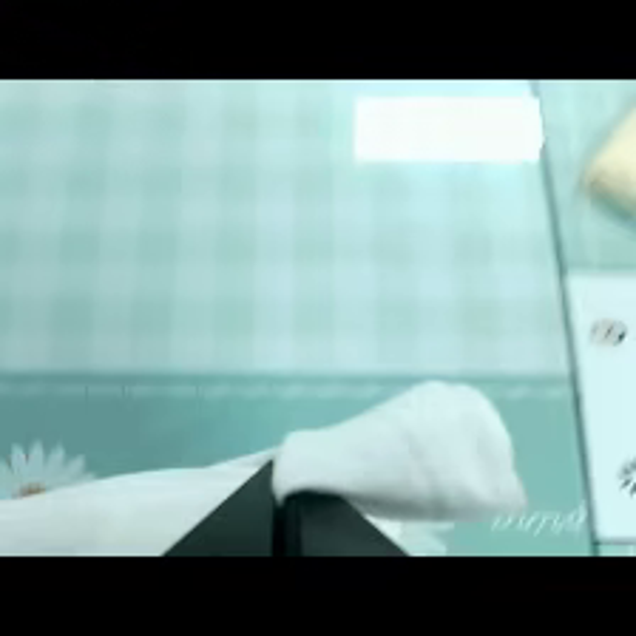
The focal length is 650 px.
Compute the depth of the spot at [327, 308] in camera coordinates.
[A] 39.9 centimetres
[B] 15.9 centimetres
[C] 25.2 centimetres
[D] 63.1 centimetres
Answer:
[D]
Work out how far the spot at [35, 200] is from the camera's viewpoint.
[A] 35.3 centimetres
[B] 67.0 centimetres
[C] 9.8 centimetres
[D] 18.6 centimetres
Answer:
[B]
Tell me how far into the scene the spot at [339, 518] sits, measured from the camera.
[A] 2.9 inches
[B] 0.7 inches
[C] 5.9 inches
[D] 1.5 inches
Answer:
[C]
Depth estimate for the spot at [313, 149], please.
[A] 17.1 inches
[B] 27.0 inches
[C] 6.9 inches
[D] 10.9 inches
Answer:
[B]
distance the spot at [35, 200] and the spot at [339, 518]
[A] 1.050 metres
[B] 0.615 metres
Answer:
[B]
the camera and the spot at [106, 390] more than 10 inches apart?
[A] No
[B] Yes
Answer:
[B]
